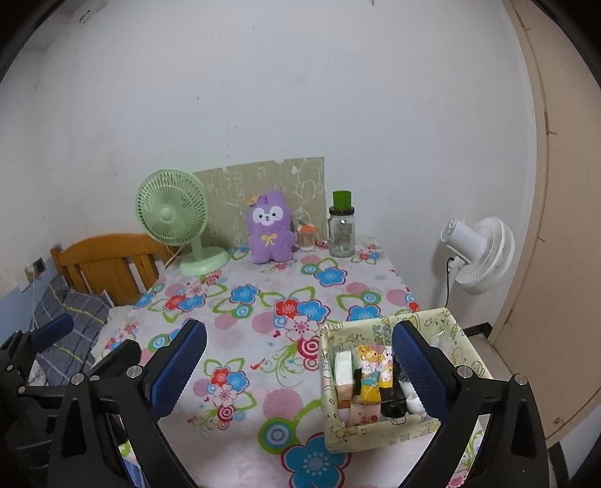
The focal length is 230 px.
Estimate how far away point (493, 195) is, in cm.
69.4
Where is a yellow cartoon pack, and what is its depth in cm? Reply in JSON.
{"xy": [370, 375], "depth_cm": 23.4}
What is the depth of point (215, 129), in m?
0.622
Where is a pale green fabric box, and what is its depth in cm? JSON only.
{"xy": [379, 437], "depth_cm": 16.2}
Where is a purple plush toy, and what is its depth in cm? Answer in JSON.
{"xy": [269, 227], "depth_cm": 65.5}
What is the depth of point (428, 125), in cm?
60.4
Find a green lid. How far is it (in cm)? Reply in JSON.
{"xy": [342, 200], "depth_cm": 60.5}
